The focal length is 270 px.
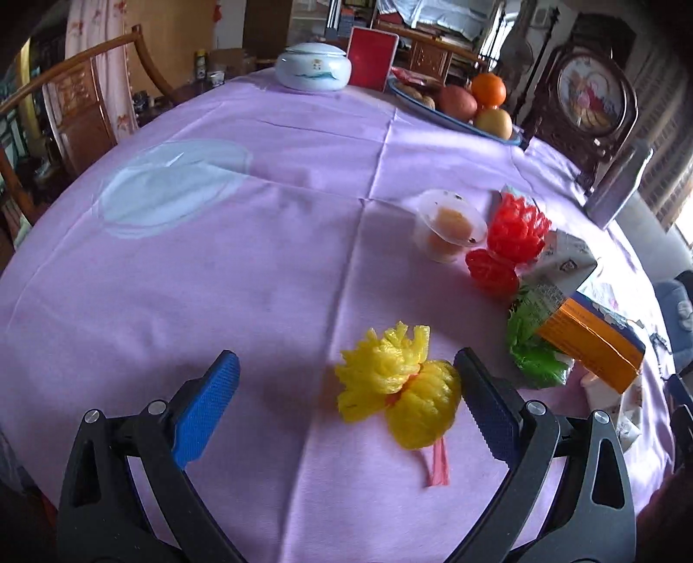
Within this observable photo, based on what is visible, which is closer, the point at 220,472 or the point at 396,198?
the point at 220,472

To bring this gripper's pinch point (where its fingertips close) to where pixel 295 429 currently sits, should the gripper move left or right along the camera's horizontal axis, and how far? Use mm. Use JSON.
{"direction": "left", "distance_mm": 23}

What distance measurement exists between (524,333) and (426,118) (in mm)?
407

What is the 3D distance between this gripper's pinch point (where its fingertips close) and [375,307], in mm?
31

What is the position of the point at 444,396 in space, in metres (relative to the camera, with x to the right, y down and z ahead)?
(0.036, 0.044, 0.086)

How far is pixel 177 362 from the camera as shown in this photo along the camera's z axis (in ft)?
0.35

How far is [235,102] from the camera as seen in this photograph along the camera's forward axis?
306 millimetres

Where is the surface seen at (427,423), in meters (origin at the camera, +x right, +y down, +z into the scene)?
(0.029, 0.053, 0.083)

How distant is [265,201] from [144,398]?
6.06 inches

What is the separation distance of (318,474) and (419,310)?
106mm

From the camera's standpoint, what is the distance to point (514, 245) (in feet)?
0.47

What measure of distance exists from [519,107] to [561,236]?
8.294 feet

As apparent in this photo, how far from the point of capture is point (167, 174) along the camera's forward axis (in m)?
0.19

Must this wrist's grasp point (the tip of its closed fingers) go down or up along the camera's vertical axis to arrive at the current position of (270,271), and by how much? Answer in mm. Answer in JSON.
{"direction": "up", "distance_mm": 38}

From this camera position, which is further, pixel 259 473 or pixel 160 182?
pixel 160 182

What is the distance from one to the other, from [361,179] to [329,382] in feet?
0.57

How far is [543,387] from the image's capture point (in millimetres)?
123

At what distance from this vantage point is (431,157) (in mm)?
285

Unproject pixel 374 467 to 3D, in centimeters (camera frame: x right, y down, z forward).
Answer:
(1.2, 8.5, 9.7)

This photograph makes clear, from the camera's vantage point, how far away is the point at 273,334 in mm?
128

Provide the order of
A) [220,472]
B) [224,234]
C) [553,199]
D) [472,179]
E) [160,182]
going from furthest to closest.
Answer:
[553,199], [472,179], [160,182], [224,234], [220,472]

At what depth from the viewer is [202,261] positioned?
0.14 m

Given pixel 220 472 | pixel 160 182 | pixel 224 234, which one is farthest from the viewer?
pixel 160 182

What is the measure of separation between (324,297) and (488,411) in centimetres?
10.2

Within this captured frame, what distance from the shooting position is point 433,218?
0.17 meters

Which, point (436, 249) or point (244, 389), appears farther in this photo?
point (436, 249)

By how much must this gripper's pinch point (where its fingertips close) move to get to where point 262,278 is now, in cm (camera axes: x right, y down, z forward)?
(-4.8, -3.4, 1.7)
